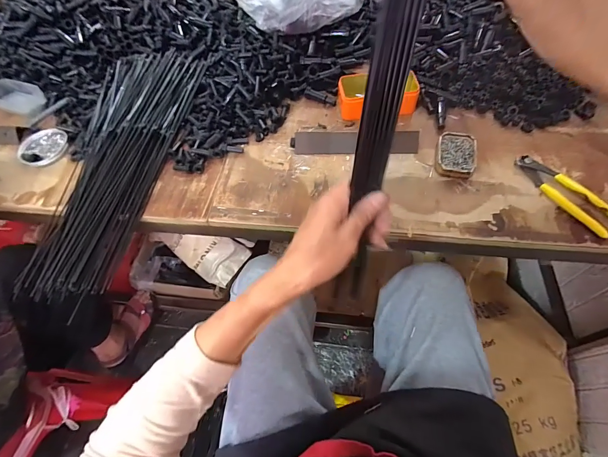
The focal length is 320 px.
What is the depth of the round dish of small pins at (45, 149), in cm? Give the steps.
Edges: (17, 158), (67, 134)
Real size: about 10.9 cm
Size in pixels = sqrt((67 - 17)^2 + (158 - 134)^2) = 55 px
Distance from the camera = focal length * real size / size in pixels = 320 * 10.9 / 55 = 63.4 cm
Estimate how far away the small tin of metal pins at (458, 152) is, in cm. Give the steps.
Edges: (455, 132), (455, 178)
Real size: about 7.8 cm
Size in pixels = 178 - 132 = 46 px
Distance from the camera = focal length * real size / size in pixels = 320 * 7.8 / 46 = 54.3 cm
